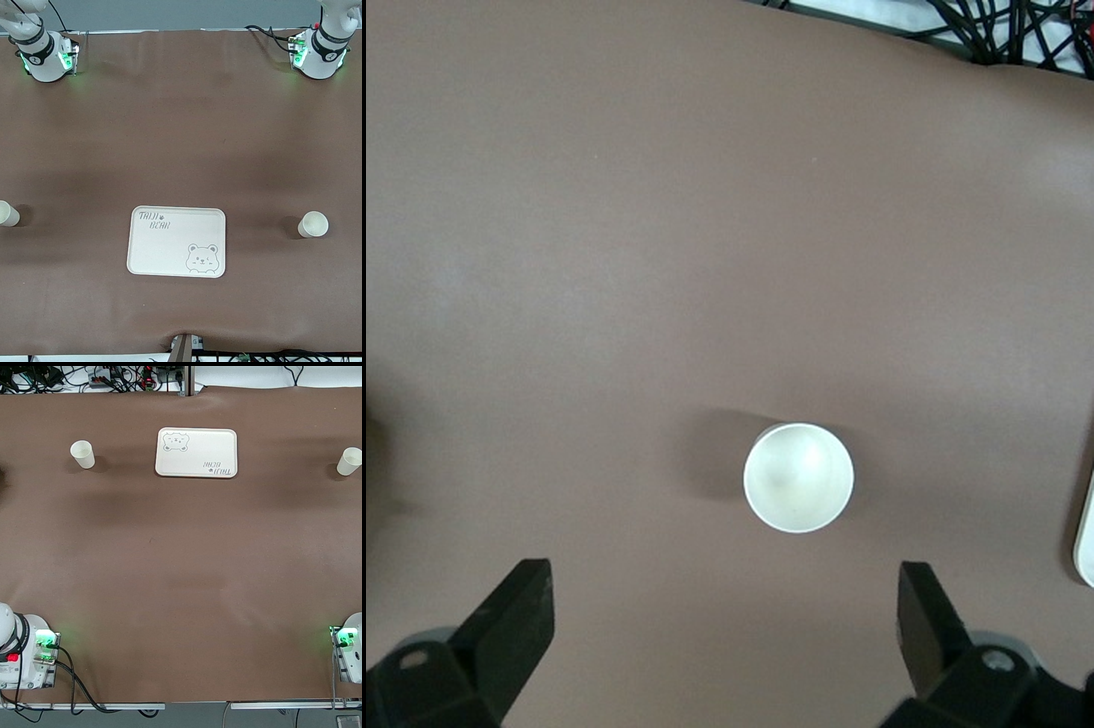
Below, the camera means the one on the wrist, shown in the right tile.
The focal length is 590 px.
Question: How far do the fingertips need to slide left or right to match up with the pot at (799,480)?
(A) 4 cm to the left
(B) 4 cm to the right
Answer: B

